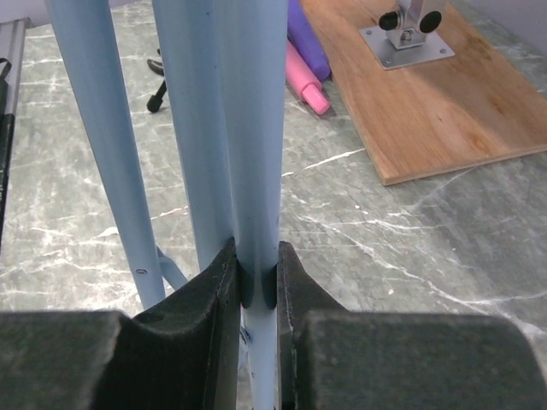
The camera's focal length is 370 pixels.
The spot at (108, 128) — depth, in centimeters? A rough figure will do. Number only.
10
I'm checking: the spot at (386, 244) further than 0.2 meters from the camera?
Yes
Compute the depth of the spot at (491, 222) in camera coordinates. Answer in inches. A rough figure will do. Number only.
14
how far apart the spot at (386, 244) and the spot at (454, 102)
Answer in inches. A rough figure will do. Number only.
8
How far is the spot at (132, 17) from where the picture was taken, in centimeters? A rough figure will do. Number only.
65
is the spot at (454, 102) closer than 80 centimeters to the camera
Yes
